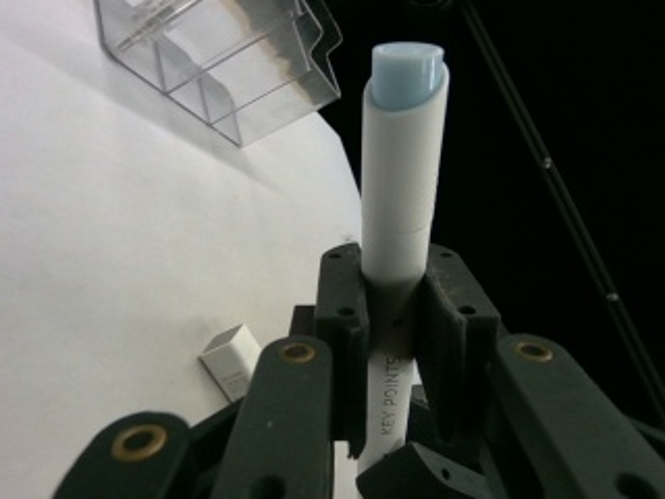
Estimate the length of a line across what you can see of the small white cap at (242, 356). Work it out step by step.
Actual span ≈ 2.5 cm
Edges: (214, 378), (259, 344)
Span in the image = sqrt((259 - 214)^2 + (378 - 344)^2) = 56 px
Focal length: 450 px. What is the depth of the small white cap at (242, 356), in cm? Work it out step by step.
Distance = focal length * actual span / span in the image = 450 * 2.5 / 56 = 20.1 cm
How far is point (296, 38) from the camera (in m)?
0.255
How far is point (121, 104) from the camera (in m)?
0.228
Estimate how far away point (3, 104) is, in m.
0.163
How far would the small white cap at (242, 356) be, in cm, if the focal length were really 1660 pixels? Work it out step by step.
Distance = focal length * actual span / span in the image = 1660 * 2.5 / 56 = 74.1 cm
